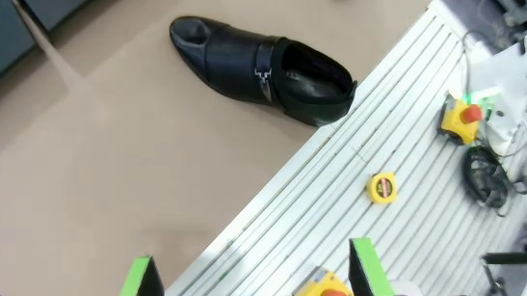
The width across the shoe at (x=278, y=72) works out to 92 millimeters.
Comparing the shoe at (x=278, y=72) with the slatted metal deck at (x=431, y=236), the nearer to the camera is the shoe.
